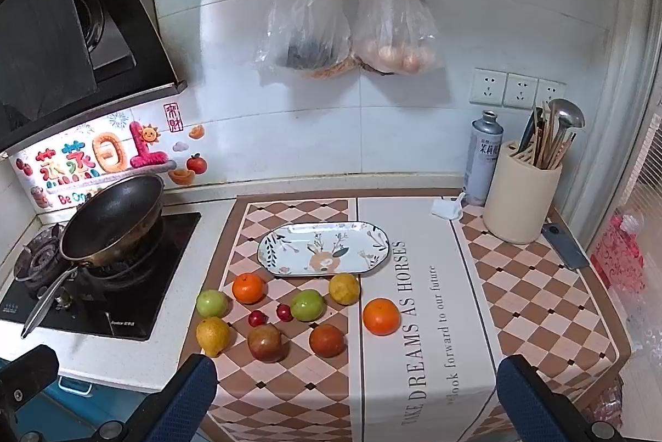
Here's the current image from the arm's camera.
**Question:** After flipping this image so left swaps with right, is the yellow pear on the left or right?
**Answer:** right

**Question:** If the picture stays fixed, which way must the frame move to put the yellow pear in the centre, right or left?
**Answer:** left

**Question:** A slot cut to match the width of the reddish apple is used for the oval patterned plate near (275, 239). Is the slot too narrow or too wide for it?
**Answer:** too narrow

